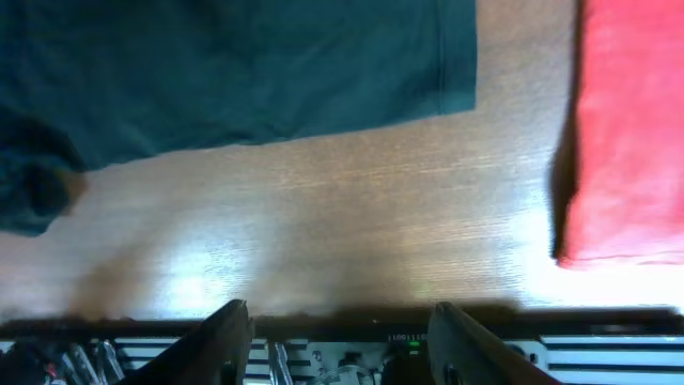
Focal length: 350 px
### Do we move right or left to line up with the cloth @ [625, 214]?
Right.

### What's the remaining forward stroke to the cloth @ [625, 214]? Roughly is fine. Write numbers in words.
Twelve centimetres.

